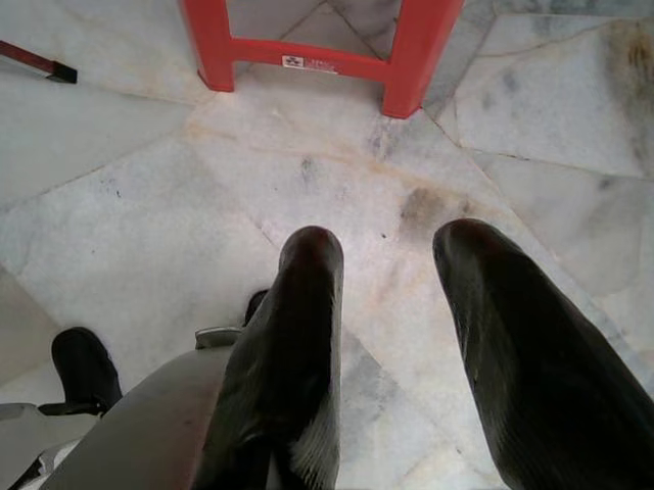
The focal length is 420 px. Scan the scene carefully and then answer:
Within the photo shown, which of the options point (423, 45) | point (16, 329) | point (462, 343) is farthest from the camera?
point (16, 329)

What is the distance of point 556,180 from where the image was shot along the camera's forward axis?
25.85 inches

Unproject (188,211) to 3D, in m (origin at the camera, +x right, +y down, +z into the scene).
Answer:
(-0.212, -0.038, 0.625)

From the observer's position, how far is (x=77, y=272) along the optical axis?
61.3 centimetres

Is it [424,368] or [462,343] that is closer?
[462,343]

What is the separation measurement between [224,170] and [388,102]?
26.2 cm

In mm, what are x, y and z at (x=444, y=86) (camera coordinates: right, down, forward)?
(177, -234, 646)

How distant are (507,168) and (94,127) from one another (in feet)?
2.078

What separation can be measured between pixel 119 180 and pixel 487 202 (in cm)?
56.3

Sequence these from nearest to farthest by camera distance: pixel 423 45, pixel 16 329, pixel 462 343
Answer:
pixel 462 343 < pixel 423 45 < pixel 16 329

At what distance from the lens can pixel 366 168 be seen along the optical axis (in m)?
0.638

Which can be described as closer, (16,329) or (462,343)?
(462,343)

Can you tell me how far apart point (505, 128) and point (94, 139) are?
2.060 feet

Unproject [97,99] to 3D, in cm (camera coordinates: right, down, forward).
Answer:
(-34.8, -20.6, 62.2)

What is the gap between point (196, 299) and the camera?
0.621 m

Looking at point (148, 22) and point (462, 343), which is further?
point (148, 22)

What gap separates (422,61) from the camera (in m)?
0.477

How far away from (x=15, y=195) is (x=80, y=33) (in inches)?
10.26

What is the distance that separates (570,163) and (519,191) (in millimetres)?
95

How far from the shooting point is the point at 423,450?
2.057ft

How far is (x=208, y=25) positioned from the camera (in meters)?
0.460

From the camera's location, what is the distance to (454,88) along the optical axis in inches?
25.47

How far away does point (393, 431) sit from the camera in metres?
0.627
